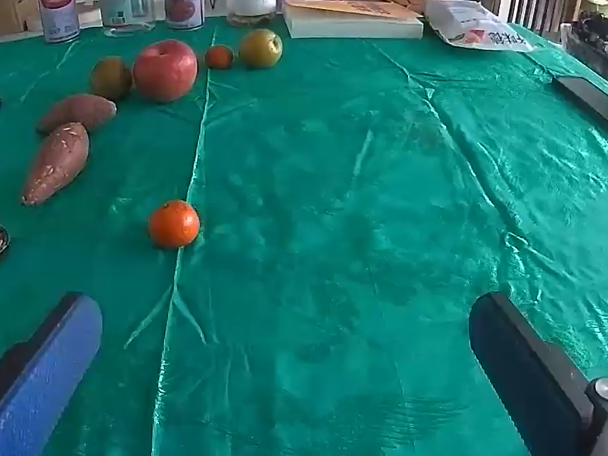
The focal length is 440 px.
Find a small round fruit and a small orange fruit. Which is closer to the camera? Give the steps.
Small round fruit: pixel (172, 227), depth ≈ 26.6 cm
Small orange fruit: pixel (219, 58), depth ≈ 50.9 cm
Comparison: 26.6 < 50.9
Closer to the camera: small round fruit
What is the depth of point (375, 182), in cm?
33.8
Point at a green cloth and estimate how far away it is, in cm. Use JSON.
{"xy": [285, 389], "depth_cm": 19.8}
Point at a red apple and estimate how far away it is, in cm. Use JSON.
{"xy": [164, 71], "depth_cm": 41.8}
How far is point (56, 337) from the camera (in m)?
0.08
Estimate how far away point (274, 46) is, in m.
0.50
